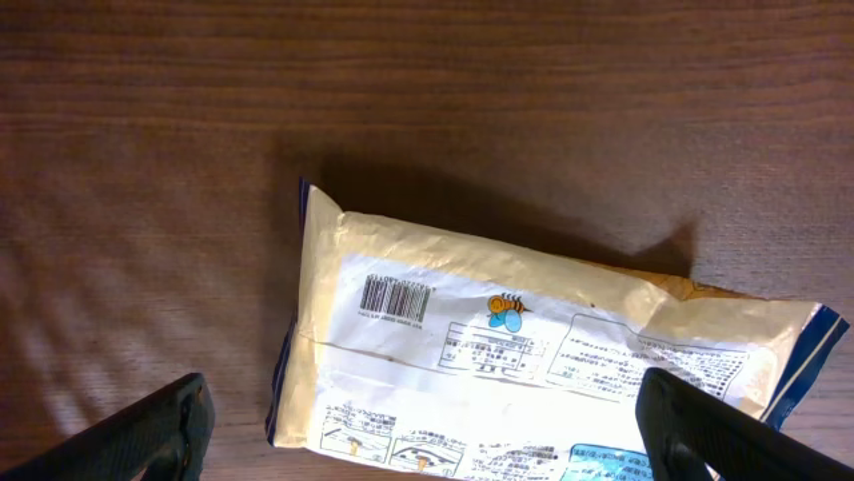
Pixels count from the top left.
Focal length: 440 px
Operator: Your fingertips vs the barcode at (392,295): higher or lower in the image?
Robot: In the image, the fingertips appear lower than the barcode at (392,295).
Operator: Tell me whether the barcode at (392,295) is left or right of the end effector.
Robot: Left for the barcode at (392,295).
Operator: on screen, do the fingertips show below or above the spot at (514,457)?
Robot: In the picture, the fingertips are above the spot at (514,457).
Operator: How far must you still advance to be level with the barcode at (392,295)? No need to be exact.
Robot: Around 0.07m to go.
